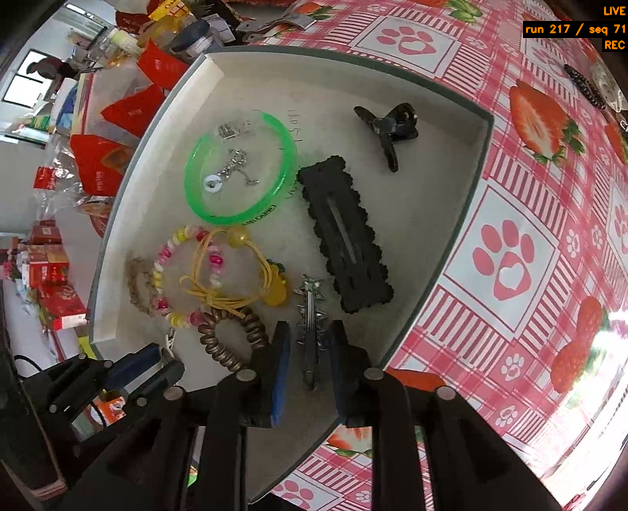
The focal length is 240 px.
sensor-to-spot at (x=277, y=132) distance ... 13.2 cm
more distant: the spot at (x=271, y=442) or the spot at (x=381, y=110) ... The spot at (x=271, y=442)
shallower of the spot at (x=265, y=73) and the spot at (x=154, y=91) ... The spot at (x=265, y=73)
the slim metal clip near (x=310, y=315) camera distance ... 12.4 cm
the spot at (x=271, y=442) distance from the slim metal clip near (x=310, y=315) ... 10.2 cm
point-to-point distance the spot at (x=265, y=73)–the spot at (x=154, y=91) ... 20.1 cm
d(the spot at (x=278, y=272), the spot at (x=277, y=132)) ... 8.7 cm
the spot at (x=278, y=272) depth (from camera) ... 12.8 cm
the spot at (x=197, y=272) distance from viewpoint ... 13.8 cm
